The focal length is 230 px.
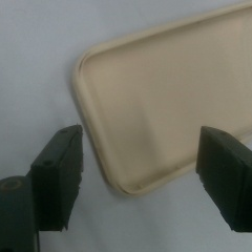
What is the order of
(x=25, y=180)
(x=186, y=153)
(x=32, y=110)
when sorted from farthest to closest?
(x=186, y=153)
(x=32, y=110)
(x=25, y=180)

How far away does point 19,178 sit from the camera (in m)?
0.065

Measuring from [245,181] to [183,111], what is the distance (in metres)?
0.073

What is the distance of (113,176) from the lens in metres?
0.124

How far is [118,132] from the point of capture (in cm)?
12.7

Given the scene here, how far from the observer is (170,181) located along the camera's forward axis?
0.442 feet

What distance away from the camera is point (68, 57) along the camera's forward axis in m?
0.116

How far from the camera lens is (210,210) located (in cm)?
14.8

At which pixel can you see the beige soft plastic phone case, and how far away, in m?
(192, 105), 0.139 m

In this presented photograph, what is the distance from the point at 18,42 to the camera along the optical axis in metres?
0.107

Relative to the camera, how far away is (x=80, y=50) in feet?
0.384

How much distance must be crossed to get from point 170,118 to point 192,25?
56mm

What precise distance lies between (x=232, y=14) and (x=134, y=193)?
12.5 cm

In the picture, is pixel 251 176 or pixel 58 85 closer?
pixel 251 176

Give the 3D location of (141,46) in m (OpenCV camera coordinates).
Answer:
(0.008, -0.044, 0.127)

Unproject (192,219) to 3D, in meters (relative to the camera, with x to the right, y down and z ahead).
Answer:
(0.042, 0.059, 0.144)

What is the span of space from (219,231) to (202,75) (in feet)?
0.337

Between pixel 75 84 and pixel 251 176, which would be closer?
pixel 251 176
